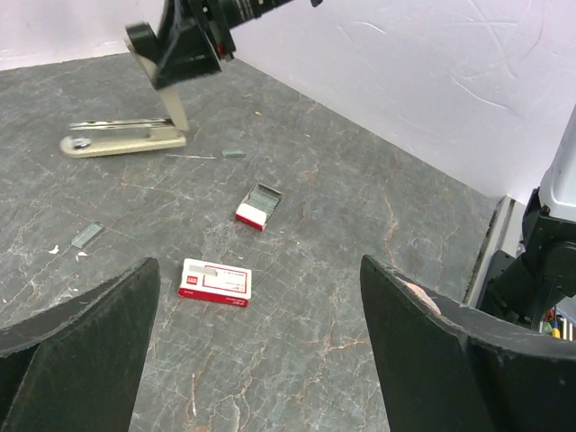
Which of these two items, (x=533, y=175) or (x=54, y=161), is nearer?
(x=54, y=161)

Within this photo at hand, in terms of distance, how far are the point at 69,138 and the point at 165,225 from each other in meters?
0.19

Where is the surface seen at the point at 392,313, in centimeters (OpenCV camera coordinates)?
(3.0, 2.8, 11.4)

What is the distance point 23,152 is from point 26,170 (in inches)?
1.39

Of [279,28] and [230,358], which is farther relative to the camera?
[279,28]

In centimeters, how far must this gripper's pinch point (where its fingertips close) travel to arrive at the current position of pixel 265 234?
31.4

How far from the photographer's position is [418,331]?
0.316 ft

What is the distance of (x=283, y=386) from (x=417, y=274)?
0.796ft

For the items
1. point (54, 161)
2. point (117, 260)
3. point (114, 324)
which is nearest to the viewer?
point (114, 324)

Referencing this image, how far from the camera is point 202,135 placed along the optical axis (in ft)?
1.91

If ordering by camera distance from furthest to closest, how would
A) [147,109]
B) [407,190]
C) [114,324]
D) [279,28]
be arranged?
[279,28] → [407,190] → [147,109] → [114,324]

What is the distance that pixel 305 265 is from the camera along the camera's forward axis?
445mm

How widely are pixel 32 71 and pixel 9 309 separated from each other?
0.44 metres

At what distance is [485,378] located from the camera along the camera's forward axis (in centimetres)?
6.9

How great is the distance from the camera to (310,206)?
1.746 feet

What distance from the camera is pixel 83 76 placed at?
607mm

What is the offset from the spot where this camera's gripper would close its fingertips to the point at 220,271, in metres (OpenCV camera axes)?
(-0.055, 0.035, 0.232)

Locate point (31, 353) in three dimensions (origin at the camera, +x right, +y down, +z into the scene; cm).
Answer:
(-4.4, 2.4, 6.4)

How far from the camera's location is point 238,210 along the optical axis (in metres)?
0.46

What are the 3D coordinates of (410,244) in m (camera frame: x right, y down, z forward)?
(0.165, 0.038, 0.538)

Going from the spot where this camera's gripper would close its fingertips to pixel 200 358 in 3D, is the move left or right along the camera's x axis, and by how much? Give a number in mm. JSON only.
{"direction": "left", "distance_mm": 63}

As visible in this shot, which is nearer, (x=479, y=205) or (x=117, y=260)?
(x=117, y=260)

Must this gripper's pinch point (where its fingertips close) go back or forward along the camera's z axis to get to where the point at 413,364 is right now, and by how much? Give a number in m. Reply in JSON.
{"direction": "back", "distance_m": 0.049}

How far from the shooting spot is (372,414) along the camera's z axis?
1.101 feet

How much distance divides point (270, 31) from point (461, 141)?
45.8 cm

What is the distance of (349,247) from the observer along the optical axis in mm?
493

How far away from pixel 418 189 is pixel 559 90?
262mm
